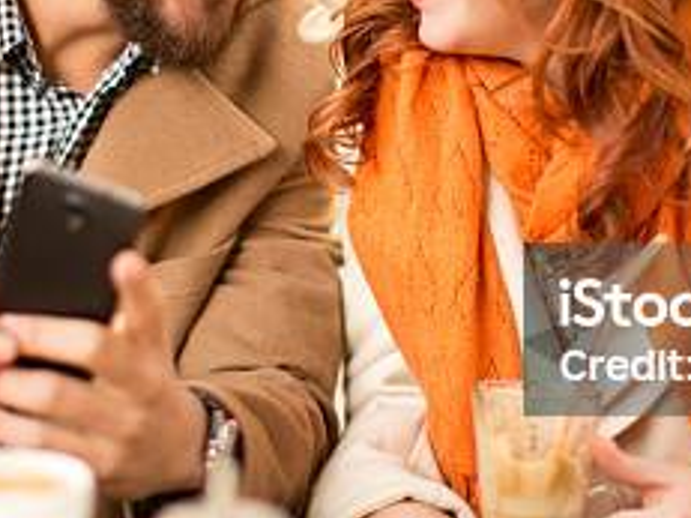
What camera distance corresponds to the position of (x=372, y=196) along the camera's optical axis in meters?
2.27

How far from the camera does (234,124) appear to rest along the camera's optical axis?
93.4 inches

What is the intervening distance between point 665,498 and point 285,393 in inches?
14.9

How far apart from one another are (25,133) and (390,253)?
398 mm

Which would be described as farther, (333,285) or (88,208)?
(333,285)

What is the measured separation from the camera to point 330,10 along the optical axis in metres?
2.42

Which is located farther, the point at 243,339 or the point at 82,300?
the point at 243,339

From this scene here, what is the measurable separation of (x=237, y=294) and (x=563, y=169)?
1.09 feet

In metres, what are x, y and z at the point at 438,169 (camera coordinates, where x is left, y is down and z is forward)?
(-0.08, -0.08, 2.25)

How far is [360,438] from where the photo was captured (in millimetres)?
2275

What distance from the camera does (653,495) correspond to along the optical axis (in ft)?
6.75

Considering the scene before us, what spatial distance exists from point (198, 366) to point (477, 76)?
355mm

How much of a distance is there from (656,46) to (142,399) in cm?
54

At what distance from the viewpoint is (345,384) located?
2.44 metres

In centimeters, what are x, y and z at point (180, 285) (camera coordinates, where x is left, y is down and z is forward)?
(15, 2, 232)

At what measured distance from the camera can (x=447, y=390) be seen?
2196mm

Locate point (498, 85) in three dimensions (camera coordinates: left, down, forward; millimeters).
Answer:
(-134, -152, 2276)

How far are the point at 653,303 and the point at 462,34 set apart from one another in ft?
0.92

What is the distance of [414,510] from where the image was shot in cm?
213

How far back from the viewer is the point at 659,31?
7.09ft

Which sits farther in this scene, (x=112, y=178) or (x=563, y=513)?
(x=112, y=178)
